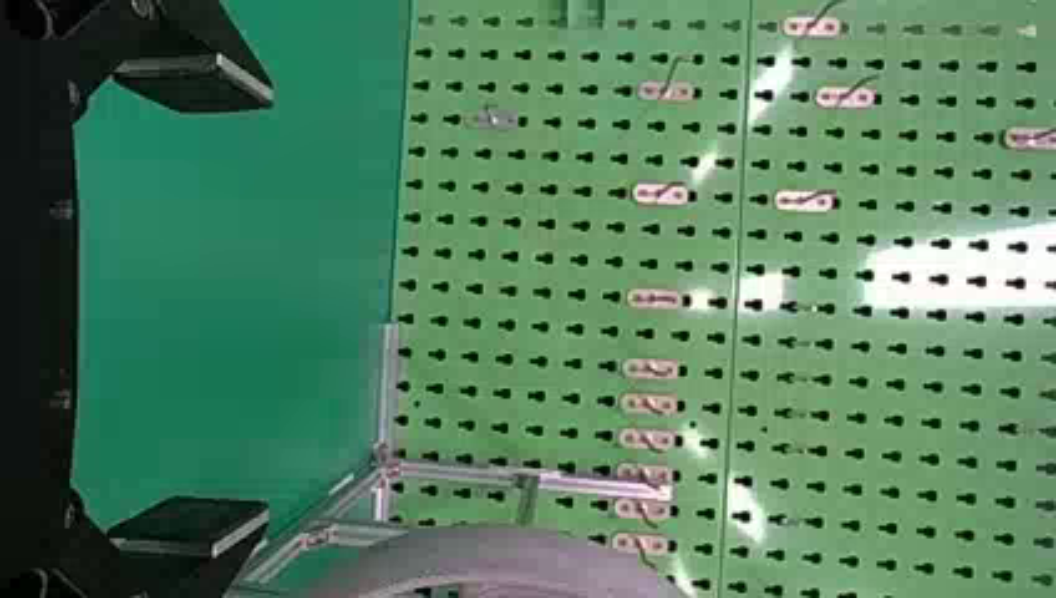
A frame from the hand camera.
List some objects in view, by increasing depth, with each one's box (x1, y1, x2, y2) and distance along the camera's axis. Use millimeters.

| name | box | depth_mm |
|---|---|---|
| gray curved object | [309, 526, 685, 598] | 226 |
| aluminum frame | [227, 324, 672, 598] | 547 |
| green pegboard | [396, 0, 1056, 598] | 754 |

